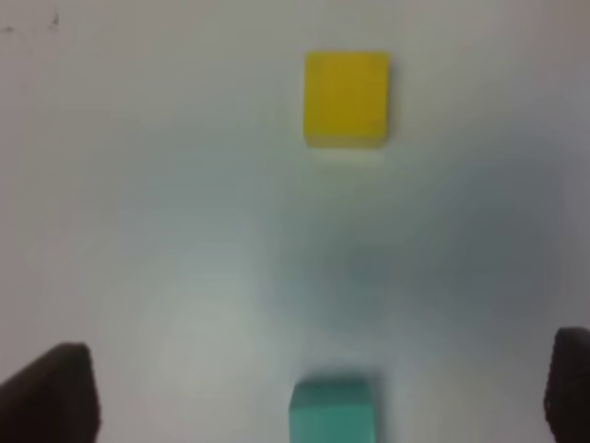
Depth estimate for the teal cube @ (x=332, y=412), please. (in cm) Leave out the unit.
26.5
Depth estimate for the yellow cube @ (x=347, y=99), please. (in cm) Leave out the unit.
27.3
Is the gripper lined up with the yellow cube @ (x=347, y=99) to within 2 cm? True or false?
false
